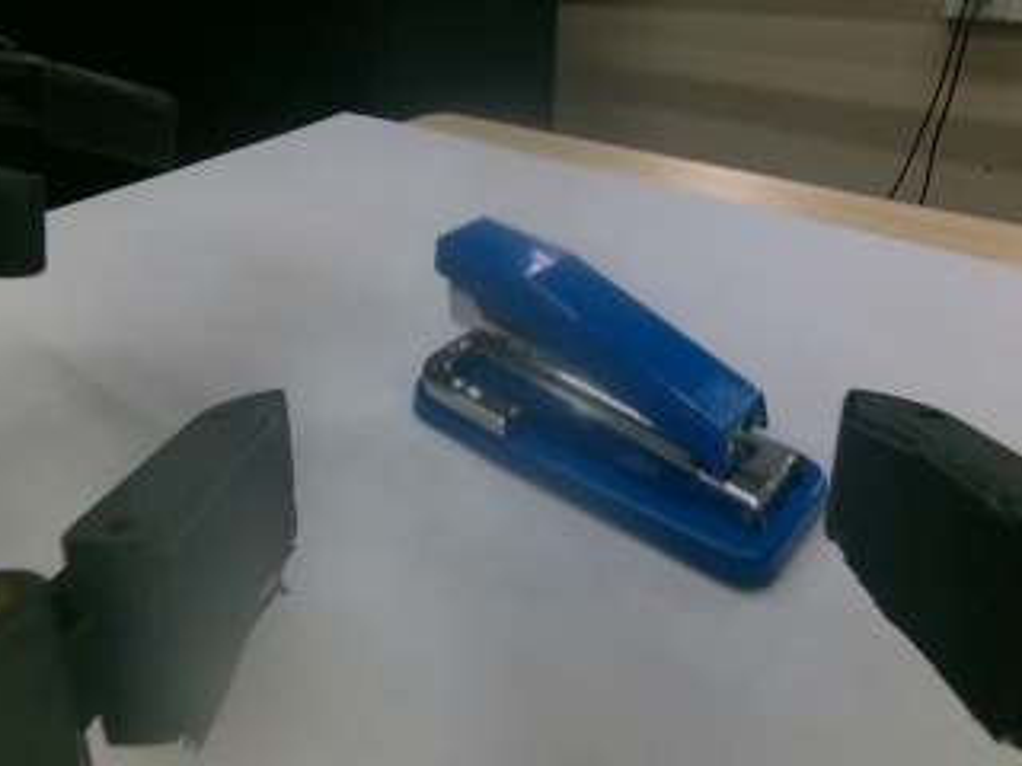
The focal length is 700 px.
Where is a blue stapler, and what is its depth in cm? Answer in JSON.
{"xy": [576, 390], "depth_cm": 21.0}
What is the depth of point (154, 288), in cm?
34.2
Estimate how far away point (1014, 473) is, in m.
0.069
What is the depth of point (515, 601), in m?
0.181
